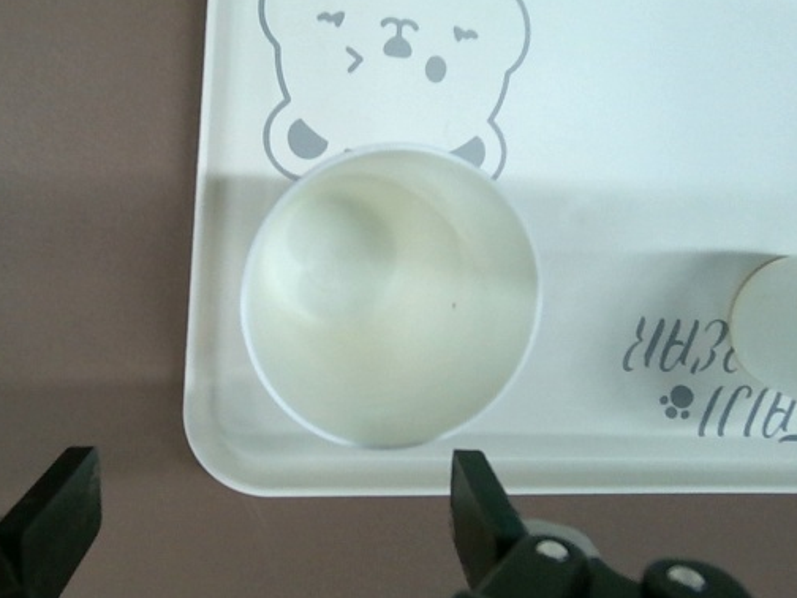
### Which vertical rule-of-thirds line is the tray at (619, 67) farther from: right or left?
Left.

### Which side should I shove the tray at (619, 67) from, left or right, so it slides out of the frame across the more distant side edge?
Right.

